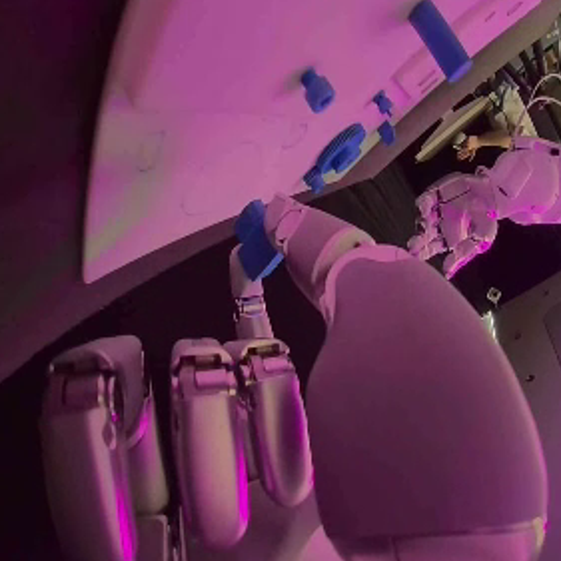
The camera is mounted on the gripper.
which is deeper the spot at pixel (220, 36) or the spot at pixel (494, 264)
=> the spot at pixel (494, 264)
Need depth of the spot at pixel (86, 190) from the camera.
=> 10.1 centimetres
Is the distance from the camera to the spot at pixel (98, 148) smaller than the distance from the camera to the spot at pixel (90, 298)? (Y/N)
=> Y
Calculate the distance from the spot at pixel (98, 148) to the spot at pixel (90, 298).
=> 13.2 centimetres
